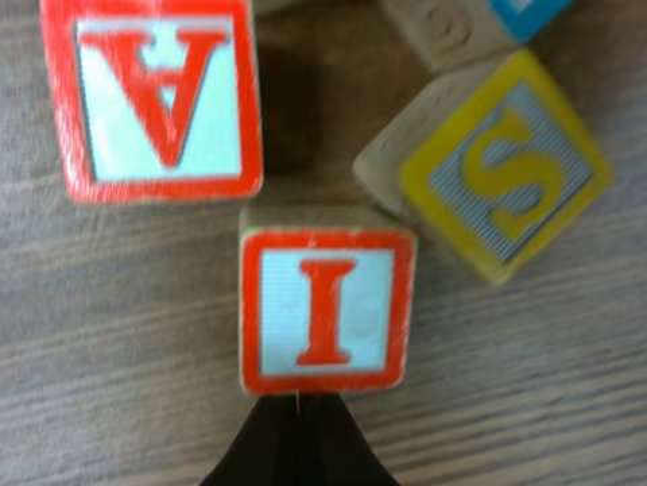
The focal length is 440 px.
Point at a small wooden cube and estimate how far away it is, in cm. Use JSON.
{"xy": [485, 166], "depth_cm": 7.3}
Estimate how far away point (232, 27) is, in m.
0.06
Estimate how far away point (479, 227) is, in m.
0.08
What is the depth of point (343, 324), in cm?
7.6
